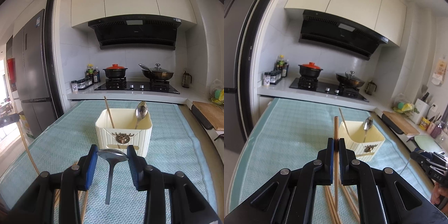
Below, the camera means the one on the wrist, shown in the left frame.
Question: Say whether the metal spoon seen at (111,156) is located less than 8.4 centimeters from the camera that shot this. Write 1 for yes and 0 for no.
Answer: 0

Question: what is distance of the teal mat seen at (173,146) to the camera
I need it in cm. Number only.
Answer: 33.9

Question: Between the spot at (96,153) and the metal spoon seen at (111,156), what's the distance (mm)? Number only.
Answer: 17

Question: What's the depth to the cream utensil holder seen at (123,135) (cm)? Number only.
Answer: 27.5

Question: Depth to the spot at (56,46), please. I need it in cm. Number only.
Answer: 68.5

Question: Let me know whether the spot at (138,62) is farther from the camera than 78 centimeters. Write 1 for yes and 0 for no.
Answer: 1

